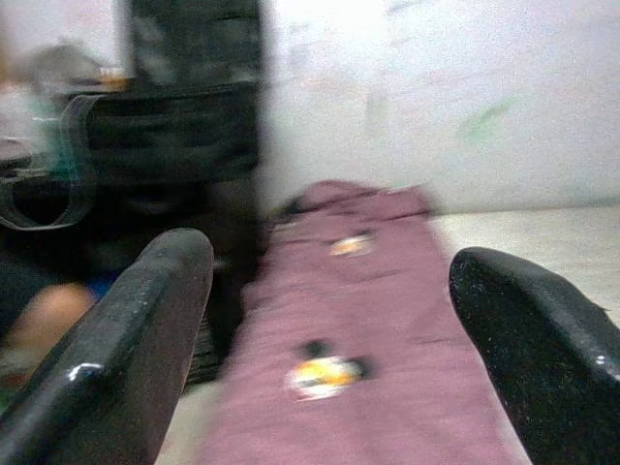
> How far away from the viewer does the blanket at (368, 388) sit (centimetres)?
~57.6 centimetres
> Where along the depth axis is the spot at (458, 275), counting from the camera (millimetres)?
~100 millimetres
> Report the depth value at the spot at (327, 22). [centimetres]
~111.9 centimetres
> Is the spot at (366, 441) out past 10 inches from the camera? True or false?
true
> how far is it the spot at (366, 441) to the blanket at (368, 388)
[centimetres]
~8.9 centimetres
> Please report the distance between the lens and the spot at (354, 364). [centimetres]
~63.2 centimetres
